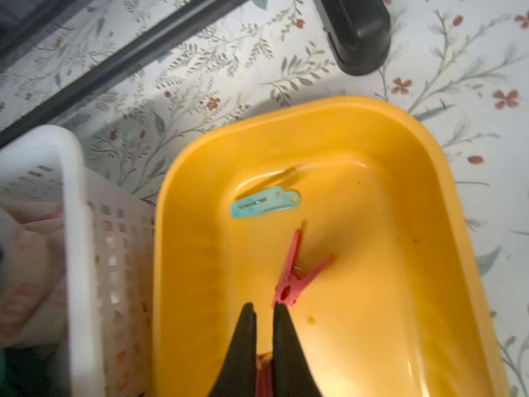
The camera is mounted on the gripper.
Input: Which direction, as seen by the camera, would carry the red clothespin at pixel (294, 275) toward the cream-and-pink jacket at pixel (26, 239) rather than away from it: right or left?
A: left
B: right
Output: A
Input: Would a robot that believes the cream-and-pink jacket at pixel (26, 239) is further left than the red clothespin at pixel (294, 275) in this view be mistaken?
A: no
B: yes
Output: A
